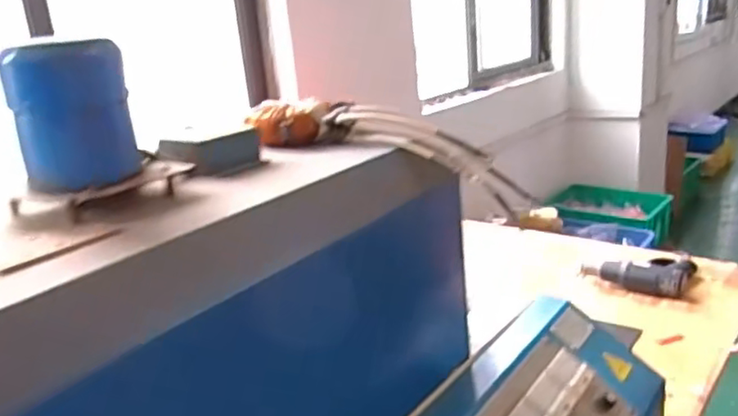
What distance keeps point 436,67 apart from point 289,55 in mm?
995

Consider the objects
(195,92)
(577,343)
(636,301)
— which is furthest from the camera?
(195,92)

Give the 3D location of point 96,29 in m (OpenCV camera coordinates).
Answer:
(-0.693, -0.454, 1.629)

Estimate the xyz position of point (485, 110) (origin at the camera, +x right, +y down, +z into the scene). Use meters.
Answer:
(0.519, -0.435, 2.856)

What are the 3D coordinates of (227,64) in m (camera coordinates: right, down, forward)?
(-0.441, -0.446, 1.990)

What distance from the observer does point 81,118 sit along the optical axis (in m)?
0.620

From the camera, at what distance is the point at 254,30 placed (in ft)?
6.742

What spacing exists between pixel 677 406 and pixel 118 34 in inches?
61.12

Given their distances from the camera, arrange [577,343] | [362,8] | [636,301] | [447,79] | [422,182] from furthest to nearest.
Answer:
[447,79] → [362,8] → [636,301] → [577,343] → [422,182]

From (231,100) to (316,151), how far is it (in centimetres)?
124.8

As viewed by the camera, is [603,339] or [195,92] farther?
[195,92]

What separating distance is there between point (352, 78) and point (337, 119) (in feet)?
5.226

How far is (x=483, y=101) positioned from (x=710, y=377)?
188.3 centimetres

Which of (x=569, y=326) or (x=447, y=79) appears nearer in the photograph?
(x=569, y=326)

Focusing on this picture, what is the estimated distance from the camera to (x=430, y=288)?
2.839 feet

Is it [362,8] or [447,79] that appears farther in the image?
[447,79]

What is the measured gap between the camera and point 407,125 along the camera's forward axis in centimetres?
84.3

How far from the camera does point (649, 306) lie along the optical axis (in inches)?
59.25

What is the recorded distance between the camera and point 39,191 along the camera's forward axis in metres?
0.640

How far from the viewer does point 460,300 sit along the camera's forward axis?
89.0cm

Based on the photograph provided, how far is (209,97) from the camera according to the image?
1931mm

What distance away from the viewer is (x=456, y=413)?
0.797 m

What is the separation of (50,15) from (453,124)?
5.198ft
